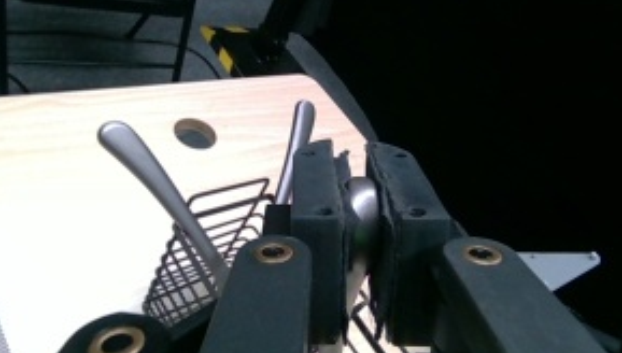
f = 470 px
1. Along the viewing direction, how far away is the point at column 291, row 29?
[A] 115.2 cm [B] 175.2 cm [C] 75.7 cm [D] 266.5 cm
B
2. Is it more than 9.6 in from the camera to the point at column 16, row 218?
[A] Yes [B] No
A
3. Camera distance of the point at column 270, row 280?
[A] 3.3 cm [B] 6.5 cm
B
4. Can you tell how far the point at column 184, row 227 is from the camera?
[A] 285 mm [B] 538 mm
A
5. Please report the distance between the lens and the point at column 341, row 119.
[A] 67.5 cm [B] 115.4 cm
A
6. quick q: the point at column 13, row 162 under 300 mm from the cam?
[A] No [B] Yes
A
